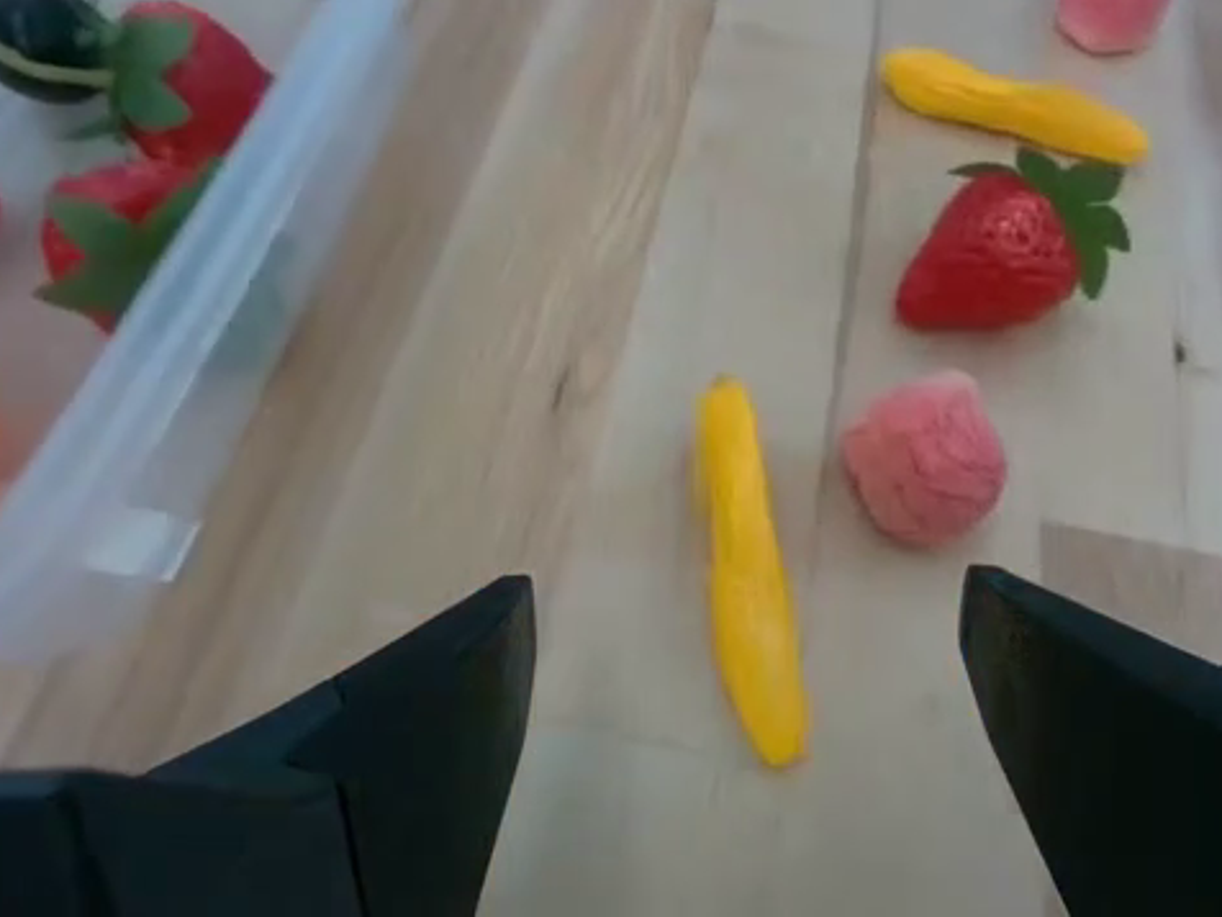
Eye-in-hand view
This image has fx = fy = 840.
In the real world, the longest dimension of the small yellow pepper is about 6.9 centimeters.
The pink berry is approximately 2.7 centimeters in width.
Side to side, the width of the small yellow pepper is about 1.4 centimeters.
Side to side, the width of the strawberry is about 3.8 centimeters.
The strawberry at column 1007, row 242 lies at a distance from the small yellow pepper at column 748, row 571 of about 8.3 centimeters.
The estimated depth of the pink berry from the camera is 14.3 centimeters.
